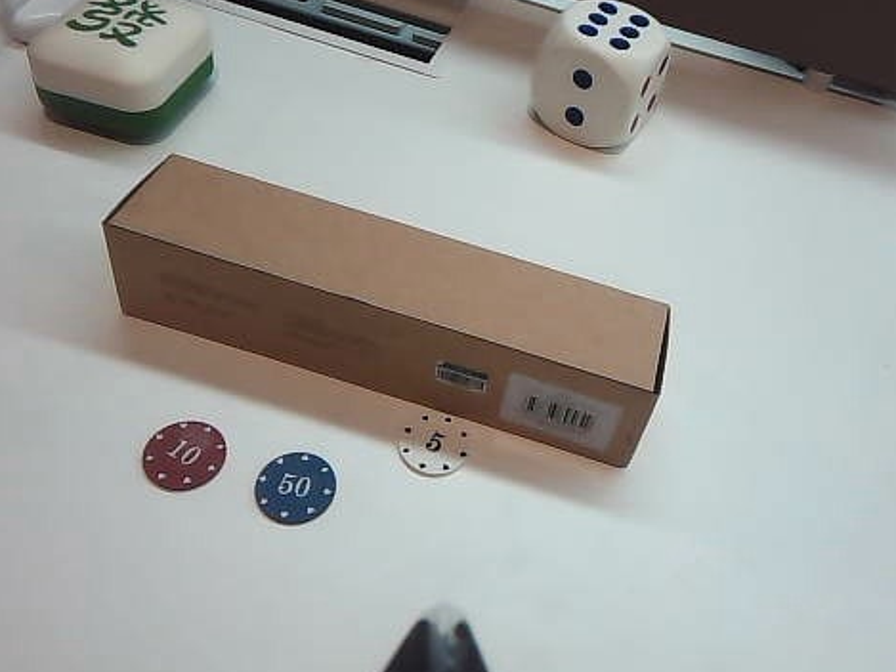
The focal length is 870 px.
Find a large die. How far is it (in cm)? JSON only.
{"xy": [600, 73], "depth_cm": 61.8}
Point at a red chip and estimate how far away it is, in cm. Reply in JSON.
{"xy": [184, 455], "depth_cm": 43.2}
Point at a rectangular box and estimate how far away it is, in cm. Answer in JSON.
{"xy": [379, 304], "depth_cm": 43.5}
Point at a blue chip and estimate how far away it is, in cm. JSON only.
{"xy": [295, 487], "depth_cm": 43.0}
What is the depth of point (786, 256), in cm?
61.9
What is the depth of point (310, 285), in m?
0.436
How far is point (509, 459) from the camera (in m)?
0.464
